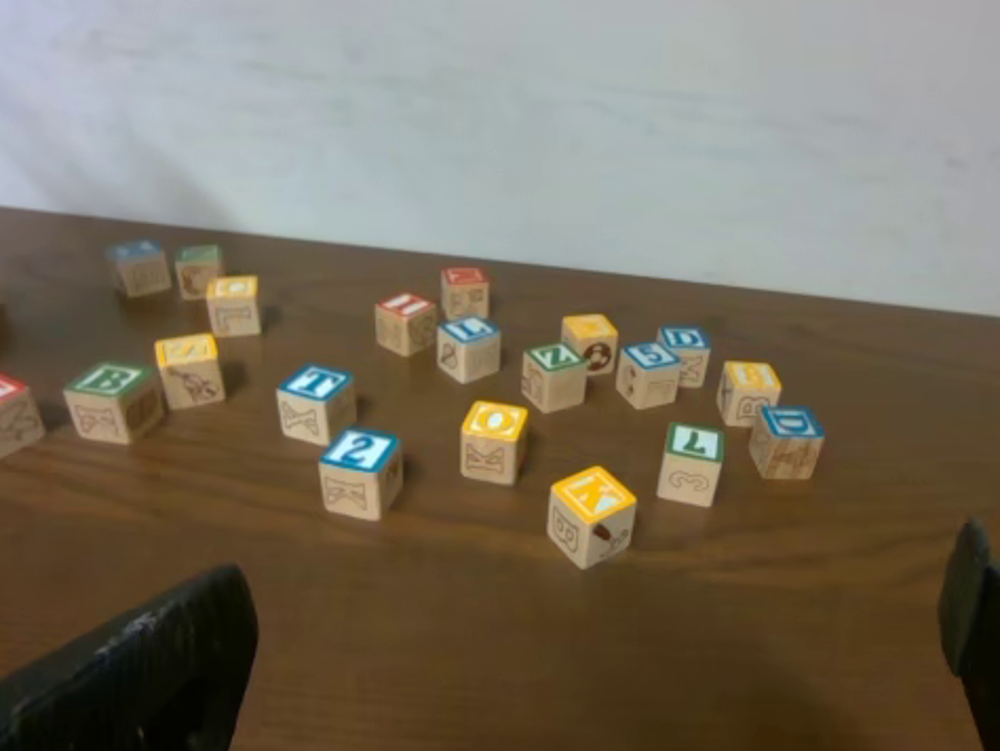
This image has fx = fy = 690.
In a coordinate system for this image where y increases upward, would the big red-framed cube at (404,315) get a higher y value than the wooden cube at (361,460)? Yes
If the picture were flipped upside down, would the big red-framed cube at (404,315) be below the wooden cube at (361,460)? Yes
